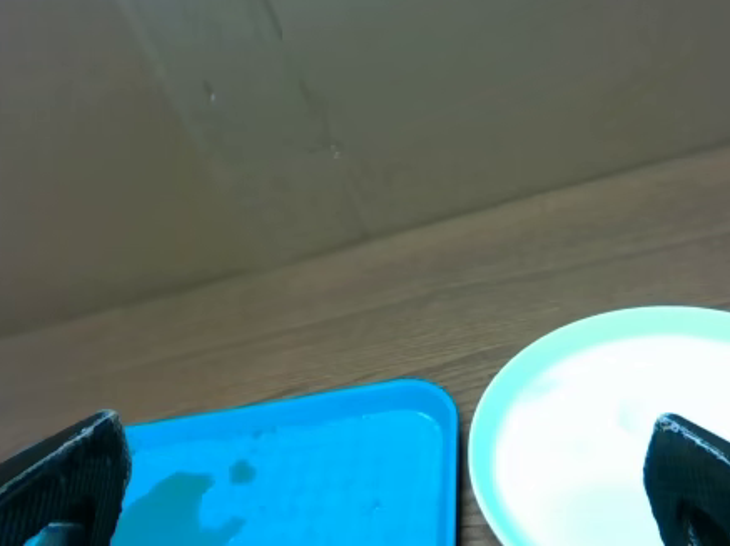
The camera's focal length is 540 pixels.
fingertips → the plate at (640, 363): 0.28 metres
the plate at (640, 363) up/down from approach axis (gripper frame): down by 0.13 metres
